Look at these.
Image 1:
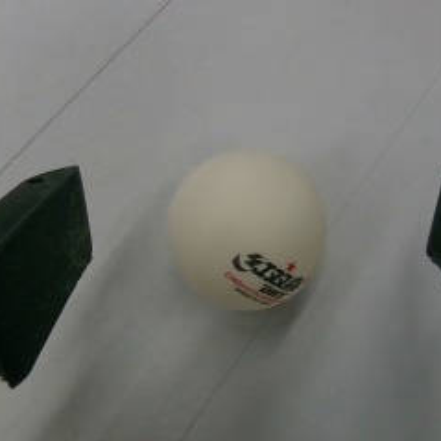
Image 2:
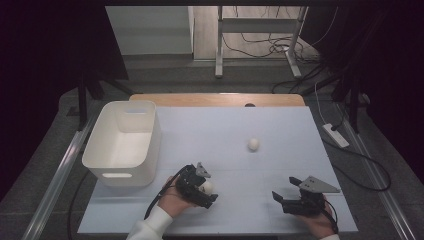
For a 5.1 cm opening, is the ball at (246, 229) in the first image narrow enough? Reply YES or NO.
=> YES
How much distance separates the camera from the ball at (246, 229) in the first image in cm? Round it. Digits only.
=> 8
